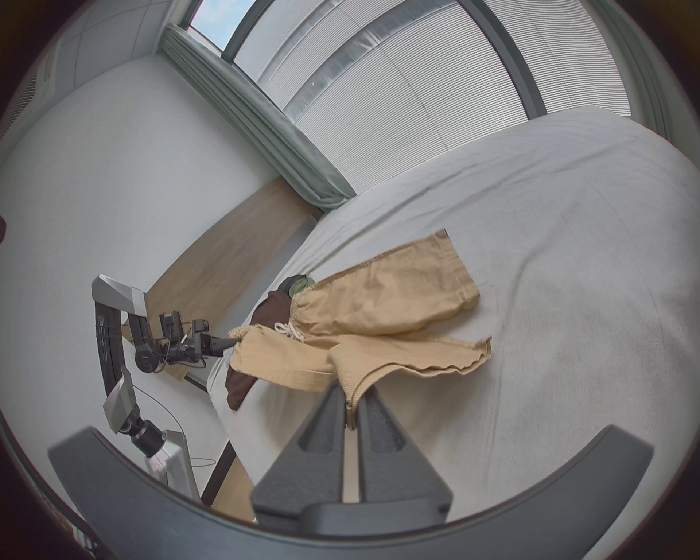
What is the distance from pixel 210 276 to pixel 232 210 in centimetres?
43.8

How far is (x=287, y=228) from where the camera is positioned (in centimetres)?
126.5

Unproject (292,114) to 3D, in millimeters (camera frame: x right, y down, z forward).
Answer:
(-397, -1166, 1024)

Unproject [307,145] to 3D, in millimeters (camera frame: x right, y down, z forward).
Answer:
(-289, -936, 1120)

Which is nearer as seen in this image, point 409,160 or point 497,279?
point 497,279

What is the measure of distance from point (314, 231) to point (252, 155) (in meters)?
0.797

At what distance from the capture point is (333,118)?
0.989 metres

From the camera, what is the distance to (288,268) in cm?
101.8

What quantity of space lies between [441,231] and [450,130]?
0.948m

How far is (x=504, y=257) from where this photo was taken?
0.255 metres

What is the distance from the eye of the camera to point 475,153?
1.948 ft

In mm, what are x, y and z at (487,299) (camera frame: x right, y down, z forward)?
(200, 26, 236)

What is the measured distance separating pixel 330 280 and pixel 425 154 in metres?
1.042

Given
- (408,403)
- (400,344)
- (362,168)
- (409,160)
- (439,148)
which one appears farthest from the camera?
(362,168)

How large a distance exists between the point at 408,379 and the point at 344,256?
491 mm

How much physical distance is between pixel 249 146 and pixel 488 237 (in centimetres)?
166.3

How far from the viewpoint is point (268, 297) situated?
69.8 cm

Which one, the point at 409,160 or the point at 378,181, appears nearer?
the point at 409,160

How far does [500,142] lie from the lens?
52.5 cm

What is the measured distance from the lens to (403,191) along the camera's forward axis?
770 millimetres

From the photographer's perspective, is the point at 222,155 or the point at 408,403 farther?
the point at 222,155

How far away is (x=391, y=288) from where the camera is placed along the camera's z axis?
1.215ft

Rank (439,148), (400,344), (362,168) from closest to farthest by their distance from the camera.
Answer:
(400,344), (439,148), (362,168)
